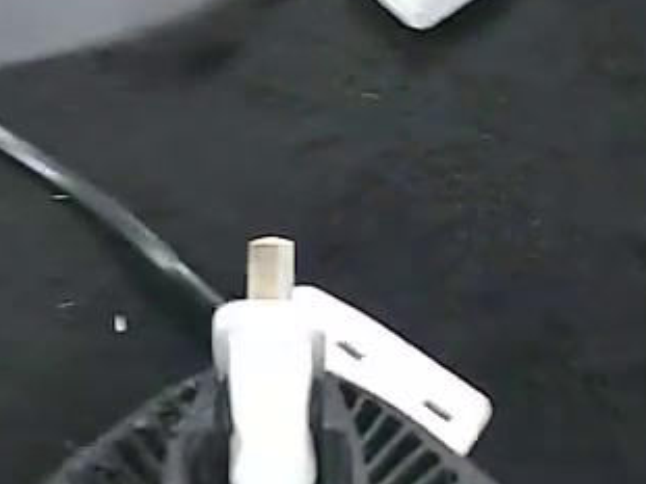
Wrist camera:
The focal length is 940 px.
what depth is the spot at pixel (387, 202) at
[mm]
220 mm.
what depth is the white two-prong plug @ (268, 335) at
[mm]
122 mm.
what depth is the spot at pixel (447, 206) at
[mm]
222 mm.
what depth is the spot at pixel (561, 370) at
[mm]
209 mm.
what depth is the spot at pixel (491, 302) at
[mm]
214 mm.
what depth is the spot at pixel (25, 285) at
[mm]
206 mm.
